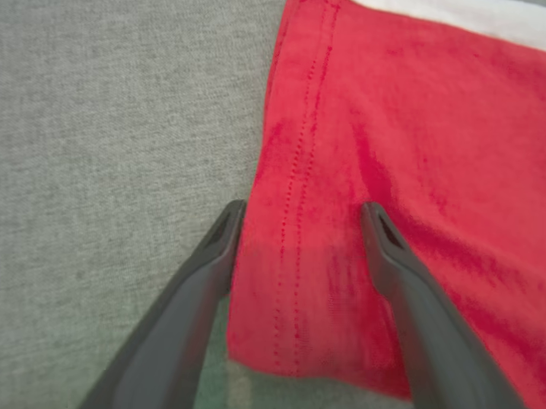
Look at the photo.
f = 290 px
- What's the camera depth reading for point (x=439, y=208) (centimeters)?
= 9.5
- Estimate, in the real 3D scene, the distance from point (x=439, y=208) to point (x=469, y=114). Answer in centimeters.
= 4.4
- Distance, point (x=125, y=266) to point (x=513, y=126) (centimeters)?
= 15.0
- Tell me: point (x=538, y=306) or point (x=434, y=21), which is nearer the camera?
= point (x=538, y=306)
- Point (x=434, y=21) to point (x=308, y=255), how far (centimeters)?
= 11.6
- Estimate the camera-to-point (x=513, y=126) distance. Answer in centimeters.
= 10.5
